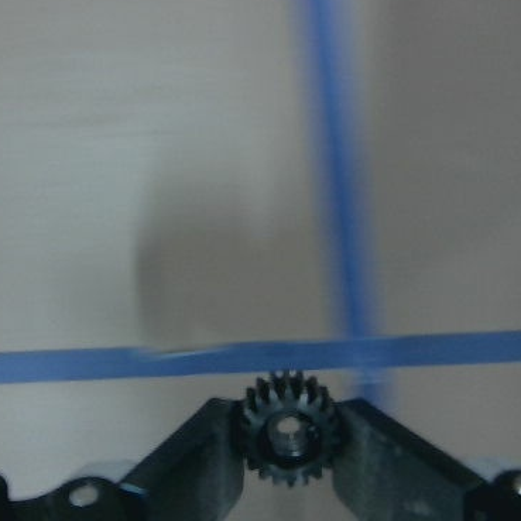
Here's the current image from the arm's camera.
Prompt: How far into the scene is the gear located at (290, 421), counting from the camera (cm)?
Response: around 13.7 cm

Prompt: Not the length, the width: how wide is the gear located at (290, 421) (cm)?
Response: around 2.0 cm

